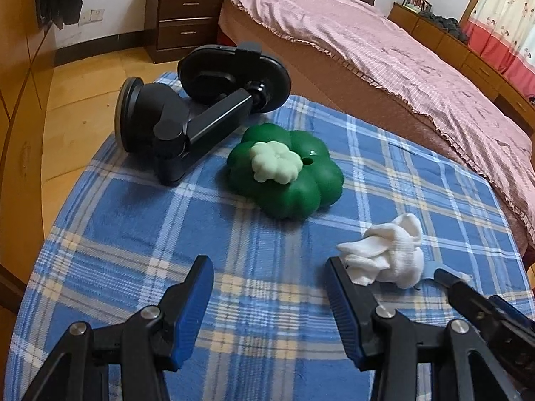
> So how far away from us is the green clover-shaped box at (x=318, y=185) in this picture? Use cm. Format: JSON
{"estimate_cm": 19.6}
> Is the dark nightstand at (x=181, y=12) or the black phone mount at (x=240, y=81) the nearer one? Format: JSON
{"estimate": "black phone mount"}
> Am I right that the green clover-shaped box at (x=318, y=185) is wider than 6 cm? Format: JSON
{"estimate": true}
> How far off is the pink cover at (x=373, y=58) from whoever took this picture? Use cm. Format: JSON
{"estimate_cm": 84.3}
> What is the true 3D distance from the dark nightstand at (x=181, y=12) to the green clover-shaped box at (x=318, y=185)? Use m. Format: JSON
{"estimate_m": 1.508}
